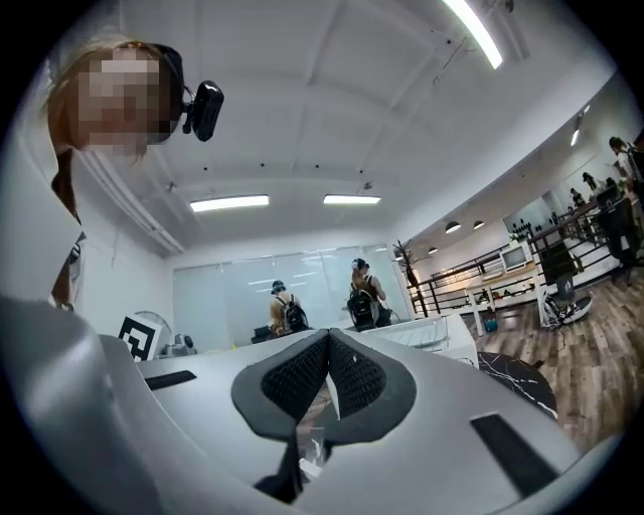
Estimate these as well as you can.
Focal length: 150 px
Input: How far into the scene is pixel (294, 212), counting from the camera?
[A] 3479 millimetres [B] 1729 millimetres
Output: A
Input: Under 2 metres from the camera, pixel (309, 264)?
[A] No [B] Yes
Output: A
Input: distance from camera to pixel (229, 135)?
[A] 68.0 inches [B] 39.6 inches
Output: A
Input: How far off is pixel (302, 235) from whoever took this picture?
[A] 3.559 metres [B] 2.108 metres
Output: A
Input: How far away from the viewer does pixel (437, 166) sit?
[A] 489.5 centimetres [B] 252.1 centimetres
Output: B
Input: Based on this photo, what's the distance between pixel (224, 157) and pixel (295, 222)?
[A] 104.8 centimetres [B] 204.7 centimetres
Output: B
